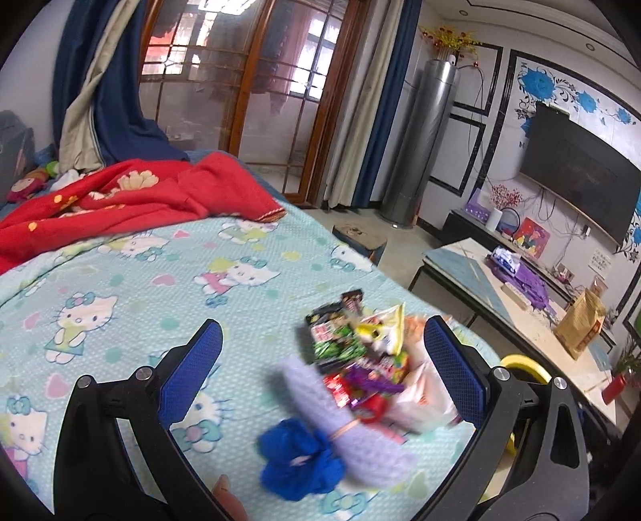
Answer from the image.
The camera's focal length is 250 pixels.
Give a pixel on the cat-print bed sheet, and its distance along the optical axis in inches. (x=120, y=281), 10.3 inches
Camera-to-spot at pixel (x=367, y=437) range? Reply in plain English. Roughly 6.0 inches from the viewpoint.
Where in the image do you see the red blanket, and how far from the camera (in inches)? (x=120, y=200), 13.7 inches
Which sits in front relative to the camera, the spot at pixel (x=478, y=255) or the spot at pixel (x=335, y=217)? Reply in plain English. That's the spot at pixel (x=478, y=255).
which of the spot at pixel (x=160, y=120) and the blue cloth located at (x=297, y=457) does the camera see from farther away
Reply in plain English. I'd go with the spot at pixel (x=160, y=120).
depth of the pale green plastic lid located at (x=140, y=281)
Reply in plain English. There isn't a pale green plastic lid in this view.
